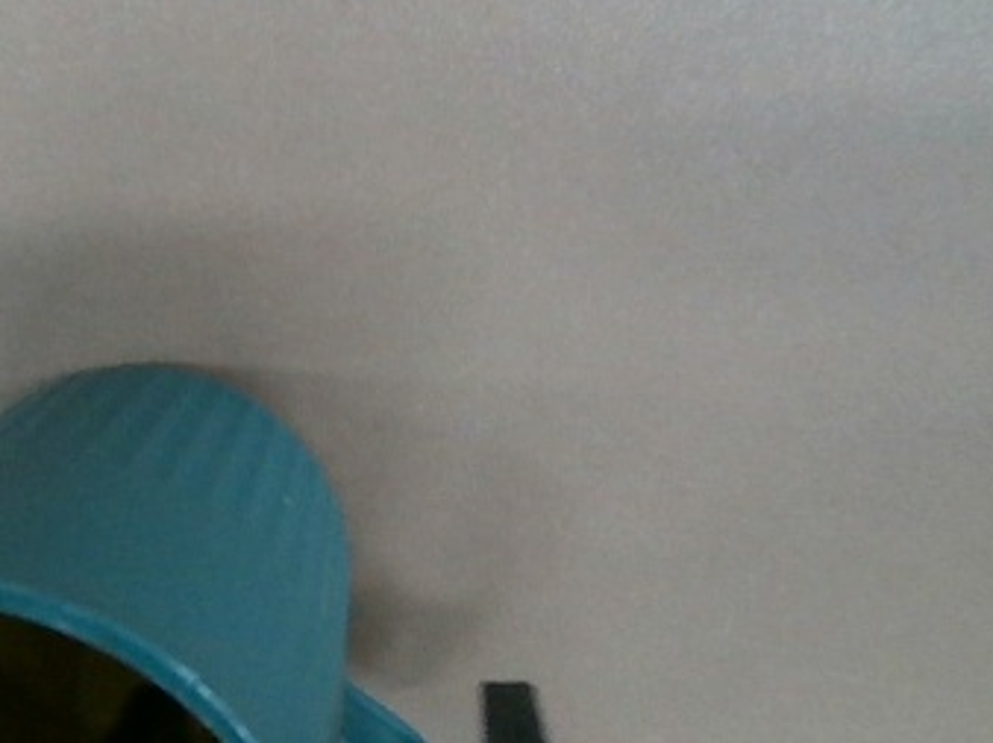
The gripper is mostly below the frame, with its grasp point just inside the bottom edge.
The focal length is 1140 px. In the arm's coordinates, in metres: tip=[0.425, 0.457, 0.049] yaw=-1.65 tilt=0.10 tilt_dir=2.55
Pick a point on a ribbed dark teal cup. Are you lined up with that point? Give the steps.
Ribbed dark teal cup: at (89, 635)
Going straight down, the gripper lands at: (332, 741)
Error right in the picture ≈ -0.019 m
Error up in the picture ≈ 0.038 m
Picture right, in the arm's axes = (cos(yaw), sin(yaw)) = (cos(-1.65), sin(-1.65)) = (-0.079, -0.997)
Picture up, in the arm's axes = (-sin(yaw), cos(yaw)) = (0.997, -0.079)
Move = error right × picture right + error up × picture up = -0.019 × (-0.079, -0.997) + 0.038 × (0.997, -0.079) = (0.039, 0.016) m
New position = tip + move = (0.425, 0.457) + (0.039, 0.016) = (0.464, 0.473) m
Length of the move = √(0.039² + 0.016²) = 0.042 m
Lined up (within 0.02 m)? 0.042 ≥ 0.02, so no
